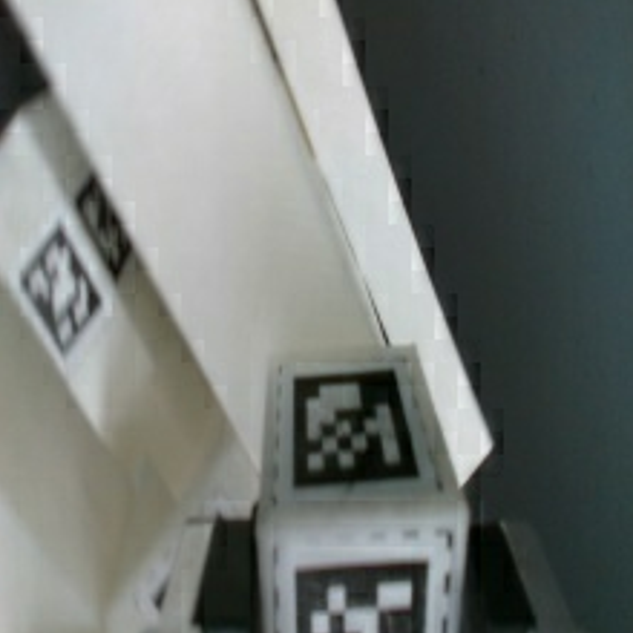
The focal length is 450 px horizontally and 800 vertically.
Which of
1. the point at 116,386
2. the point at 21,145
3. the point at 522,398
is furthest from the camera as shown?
the point at 522,398

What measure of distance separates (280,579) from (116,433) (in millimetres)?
127

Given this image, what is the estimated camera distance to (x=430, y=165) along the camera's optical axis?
194 millimetres

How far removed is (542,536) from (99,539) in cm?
22.5

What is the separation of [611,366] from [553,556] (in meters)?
0.068

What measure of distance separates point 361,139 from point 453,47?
55 millimetres

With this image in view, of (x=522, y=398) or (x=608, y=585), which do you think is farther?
(x=608, y=585)

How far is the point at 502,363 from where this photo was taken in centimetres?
22.0

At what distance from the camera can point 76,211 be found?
0.155 metres

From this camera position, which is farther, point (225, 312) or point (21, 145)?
point (21, 145)

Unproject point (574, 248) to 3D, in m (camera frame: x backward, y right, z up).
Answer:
(-0.211, 0.120, 0.018)

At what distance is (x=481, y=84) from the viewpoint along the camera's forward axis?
18.9cm

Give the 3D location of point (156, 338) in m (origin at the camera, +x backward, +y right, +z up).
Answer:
(-0.173, -0.060, -0.005)

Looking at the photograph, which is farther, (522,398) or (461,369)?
(522,398)

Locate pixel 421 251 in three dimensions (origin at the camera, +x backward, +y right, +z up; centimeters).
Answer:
(-20.2, 4.7, 1.6)

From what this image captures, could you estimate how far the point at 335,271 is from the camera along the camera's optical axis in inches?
3.61

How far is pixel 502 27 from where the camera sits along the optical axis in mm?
185

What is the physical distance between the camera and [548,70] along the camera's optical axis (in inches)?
7.52

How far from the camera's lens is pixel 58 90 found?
0.255ft

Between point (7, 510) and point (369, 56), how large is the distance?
0.478 feet

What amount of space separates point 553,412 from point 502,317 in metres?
0.045

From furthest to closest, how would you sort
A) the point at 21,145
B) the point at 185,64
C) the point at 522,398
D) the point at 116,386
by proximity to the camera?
the point at 522,398
the point at 116,386
the point at 21,145
the point at 185,64

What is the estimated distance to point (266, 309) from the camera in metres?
0.092
